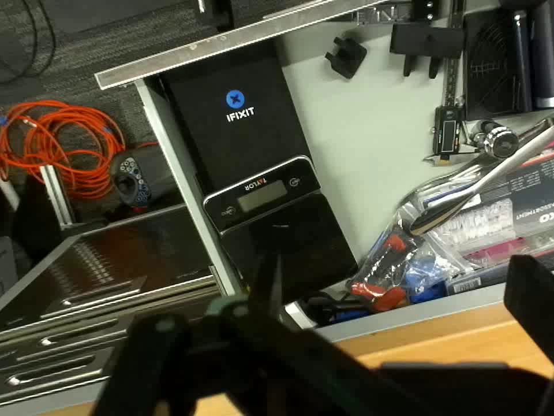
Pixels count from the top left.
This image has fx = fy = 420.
- pixel 176,119-to-pixel 124,337 depth gap: 16.8 cm
- pixel 329,364 depth (from camera): 8.6 cm
- farther object (pixel 139,152 | pixel 365,214): pixel 139,152
- pixel 405,25 z-depth: 45.7 cm
- pixel 537,207 camera depth: 53.2 cm
- real distance pixel 365,214 to pixel 537,207: 22.7 cm
